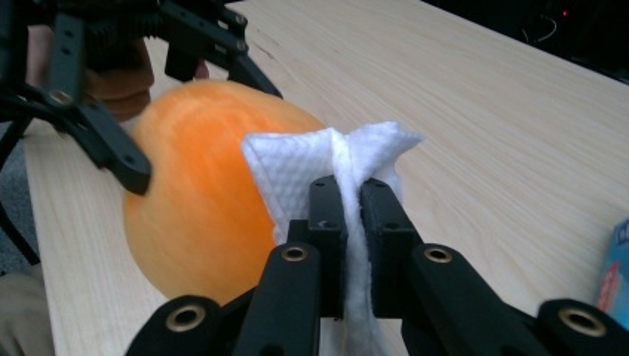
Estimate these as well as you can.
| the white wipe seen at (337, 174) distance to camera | 10.8 centimetres. |
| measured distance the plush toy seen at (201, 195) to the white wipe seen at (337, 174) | 4.7 centimetres. |
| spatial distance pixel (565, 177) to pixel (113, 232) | 36.0 centimetres. |
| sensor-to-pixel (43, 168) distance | 25.9 centimetres. |
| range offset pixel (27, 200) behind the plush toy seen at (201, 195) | 99.8 centimetres. |
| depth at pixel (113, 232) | 22.1 centimetres. |
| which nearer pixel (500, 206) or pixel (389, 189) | Pixel (389, 189). |
